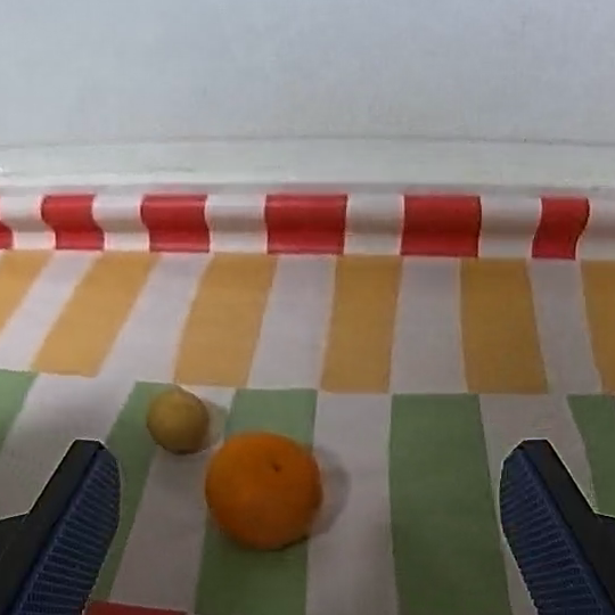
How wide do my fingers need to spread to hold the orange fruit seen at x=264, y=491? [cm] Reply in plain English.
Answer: The estimated width of the orange fruit seen at x=264, y=491 is 4.0 centimeters.
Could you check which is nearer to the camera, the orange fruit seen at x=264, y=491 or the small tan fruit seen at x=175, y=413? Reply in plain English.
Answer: The orange fruit seen at x=264, y=491 and the small tan fruit seen at x=175, y=413 differ in depth, and the closer of them is the orange fruit.
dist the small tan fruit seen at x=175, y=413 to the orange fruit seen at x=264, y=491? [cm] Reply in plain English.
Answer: The small tan fruit seen at x=175, y=413 and the orange fruit seen at x=264, y=491 sit about 6.2 centimeters from each other.
